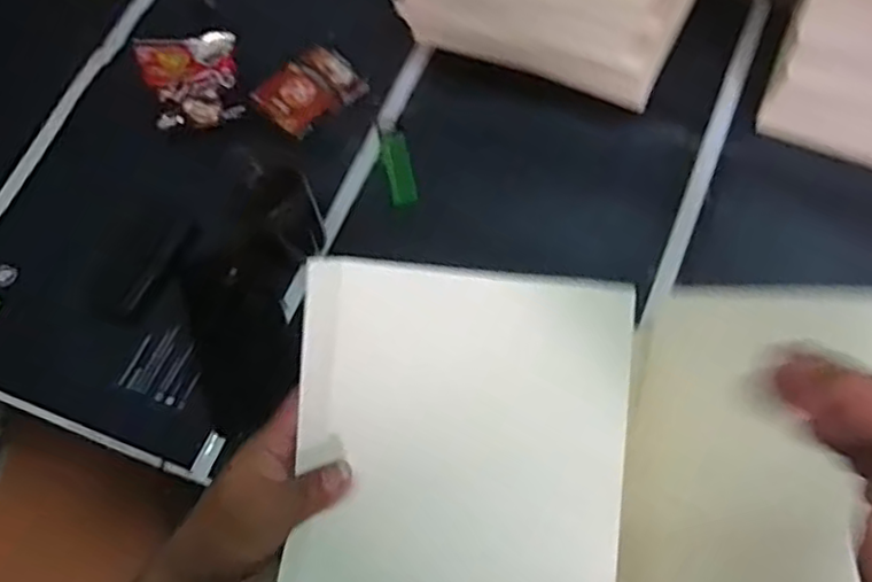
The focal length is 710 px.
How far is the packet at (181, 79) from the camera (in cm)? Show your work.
Endpoints: (134, 59), (236, 44)
Real span ≈ 9.4 cm
Apparent span = √((236 − 134)² + (59 − 44)²) = 103 px
Distance = focal length × real span ÷ apparent span = 710 × 9.4 ÷ 103 = 64.8 cm
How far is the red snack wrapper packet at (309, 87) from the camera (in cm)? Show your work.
Endpoints: (266, 120), (347, 61)
Real span ≈ 9.0 cm
Apparent span = √((347 − 266)² + (120 − 61)²) = 100 px
Distance = focal length × real span ÷ apparent span = 710 × 9.0 ÷ 100 = 63.9 cm
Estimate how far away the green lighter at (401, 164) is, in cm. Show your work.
Endpoints: (388, 131), (407, 206)
Real span ≈ 6.8 cm
Apparent span = √((407 − 388)² + (206 − 131)²) = 77 px
Distance = focal length × real span ÷ apparent span = 710 × 6.8 ÷ 77 = 62.7 cm
